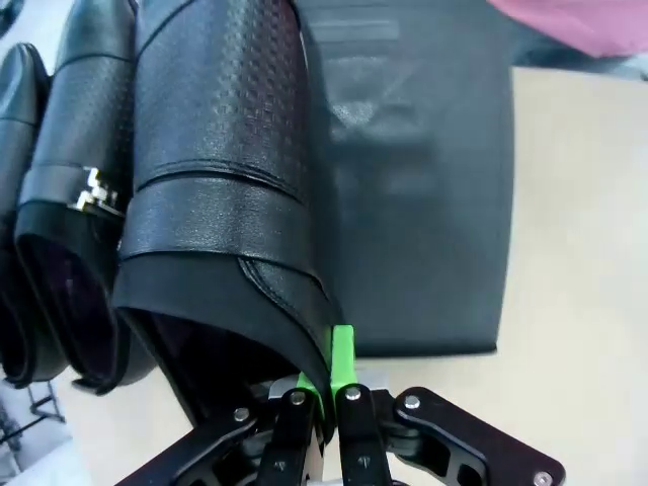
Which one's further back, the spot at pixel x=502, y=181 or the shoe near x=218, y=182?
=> spot at pixel x=502, y=181
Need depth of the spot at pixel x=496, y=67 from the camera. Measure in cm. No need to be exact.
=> 20
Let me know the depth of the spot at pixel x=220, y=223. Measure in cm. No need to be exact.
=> 10
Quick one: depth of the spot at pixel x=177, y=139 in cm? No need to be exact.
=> 10
